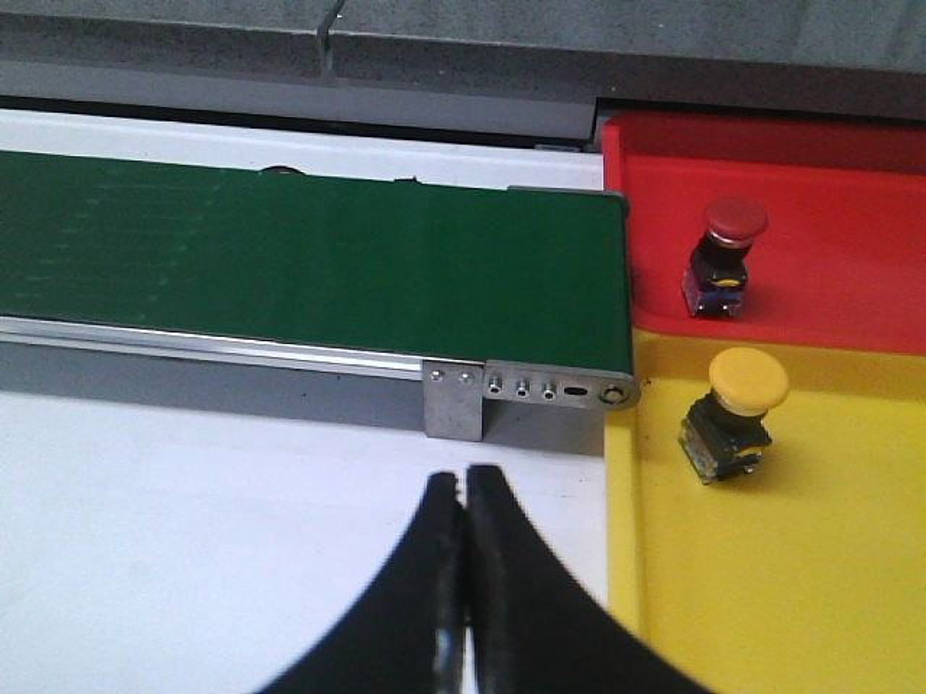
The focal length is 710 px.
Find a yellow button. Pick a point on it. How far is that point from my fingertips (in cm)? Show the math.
Where the fingertips would meet: at (476, 525), depth ≈ 11.7 cm
Yellow button: at (747, 376), depth ≈ 35.1 cm
Forward = object depth - fingertip depth = 35.1 - 11.7 = 23.4 cm
Right of the fingertips ≈ 13.9 cm
Down from the fingertips ≈ -0.9 cm
Straight-line distance = sqrt(forward^2 + right^2 + down^2) = sqrt(23.4^2 + 13.9^2 + (-0.9)^2) = 27.2 cm
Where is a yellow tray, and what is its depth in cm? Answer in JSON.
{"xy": [776, 579], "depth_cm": 35.9}
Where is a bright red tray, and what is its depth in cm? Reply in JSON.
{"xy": [837, 263], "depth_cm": 51.7}
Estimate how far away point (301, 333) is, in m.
0.383
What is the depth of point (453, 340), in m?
0.378
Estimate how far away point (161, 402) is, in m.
0.438
